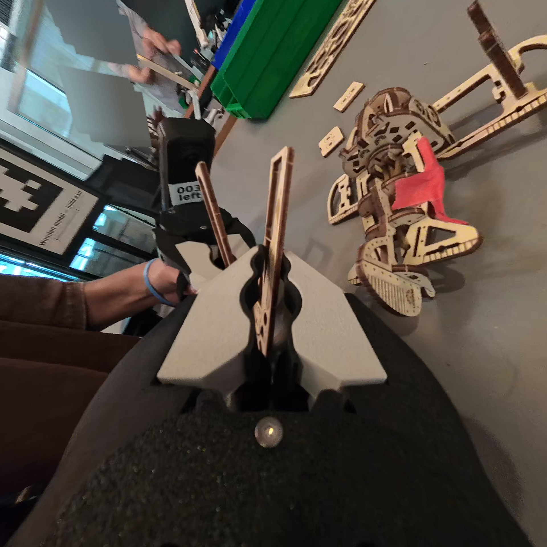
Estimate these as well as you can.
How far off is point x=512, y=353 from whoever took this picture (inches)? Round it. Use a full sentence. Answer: Seen from the camera, point x=512, y=353 lies at a depth of 3 in.
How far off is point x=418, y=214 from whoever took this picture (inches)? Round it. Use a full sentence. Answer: Seen from the camera, point x=418, y=214 lies at a depth of 4 in.
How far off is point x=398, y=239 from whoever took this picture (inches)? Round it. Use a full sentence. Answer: Seen from the camera, point x=398, y=239 lies at a depth of 4 in.
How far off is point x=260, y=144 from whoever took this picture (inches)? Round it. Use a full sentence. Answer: Seen from the camera, point x=260, y=144 lies at a depth of 17 in.
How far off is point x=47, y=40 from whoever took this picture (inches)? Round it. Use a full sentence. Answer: Seen from the camera, point x=47, y=40 lies at a depth of 131 in.
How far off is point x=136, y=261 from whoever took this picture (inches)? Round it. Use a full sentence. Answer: Seen from the camera, point x=136, y=261 lies at a depth of 162 in.
